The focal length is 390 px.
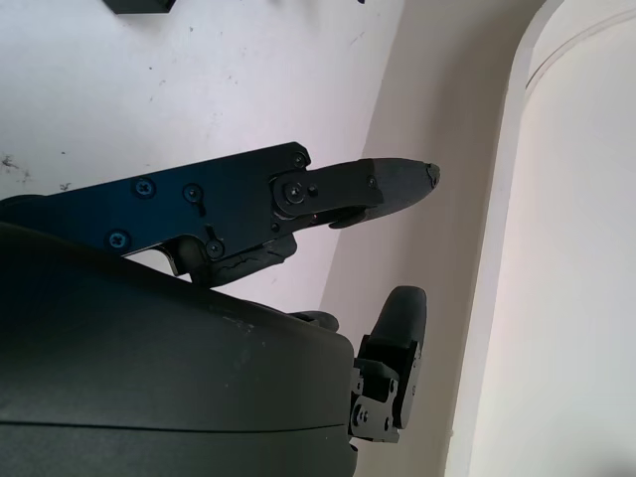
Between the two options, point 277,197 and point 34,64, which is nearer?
point 277,197

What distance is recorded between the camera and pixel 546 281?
0.554 meters

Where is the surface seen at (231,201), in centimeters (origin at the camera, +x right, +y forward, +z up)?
(-2.0, 8.3, 0.8)

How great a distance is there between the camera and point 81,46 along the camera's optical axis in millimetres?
210

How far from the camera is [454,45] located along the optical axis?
67.0 centimetres

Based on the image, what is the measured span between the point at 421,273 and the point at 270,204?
489 mm

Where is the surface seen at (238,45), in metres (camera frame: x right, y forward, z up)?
(-0.075, 0.328, 0.164)

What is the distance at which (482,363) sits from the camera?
0.451m

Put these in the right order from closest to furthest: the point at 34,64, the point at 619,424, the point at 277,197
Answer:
the point at 277,197 → the point at 34,64 → the point at 619,424

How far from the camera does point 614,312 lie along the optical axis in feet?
1.740

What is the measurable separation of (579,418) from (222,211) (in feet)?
1.941

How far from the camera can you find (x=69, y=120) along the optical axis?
0.696ft

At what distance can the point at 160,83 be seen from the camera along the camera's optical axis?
26.6 centimetres

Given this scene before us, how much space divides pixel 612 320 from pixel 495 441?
23.1cm

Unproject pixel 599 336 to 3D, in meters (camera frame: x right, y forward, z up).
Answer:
(0.370, 0.523, -0.131)

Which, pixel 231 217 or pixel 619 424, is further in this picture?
pixel 619 424

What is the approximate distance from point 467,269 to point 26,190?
49.1 centimetres

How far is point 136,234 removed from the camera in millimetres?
72

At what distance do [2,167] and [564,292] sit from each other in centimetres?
62.0

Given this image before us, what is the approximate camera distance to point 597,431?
1.611 feet

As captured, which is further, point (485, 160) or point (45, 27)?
point (485, 160)

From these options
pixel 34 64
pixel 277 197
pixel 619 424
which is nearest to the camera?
pixel 277 197

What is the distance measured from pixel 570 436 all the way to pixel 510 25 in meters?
0.648
